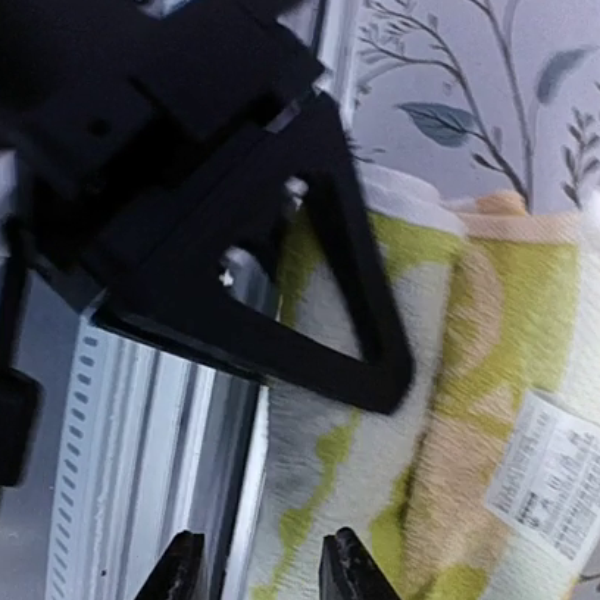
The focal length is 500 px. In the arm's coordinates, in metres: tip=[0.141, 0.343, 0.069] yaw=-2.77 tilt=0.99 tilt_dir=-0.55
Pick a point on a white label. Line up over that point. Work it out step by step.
White label: at (559, 477)
Where the gripper would land: (316, 535)
Offset right in the image ≈ 0.052 m
Offset up in the image ≈ 0.009 m
Image right, in the arm's axes = (cos(yaw), sin(yaw)) = (cos(-2.77), sin(-2.77)) = (-0.932, -0.363)
Image up, in the arm's axes = (-sin(yaw), cos(yaw)) = (0.363, -0.932)
Move = offset right × image right + offset up × image up = 0.052 × (-0.932, -0.363) + 0.009 × (0.363, -0.932) = (-0.045, -0.027) m
New position = tip + move = (0.141, 0.343) + (-0.045, -0.027) = (0.096, 0.316) m
Distance to move = √((-0.045)² + (-0.027)²) = 0.052 m
Lined up before moving (within 0.02 m)? 0.052 ≥ 0.02, so no
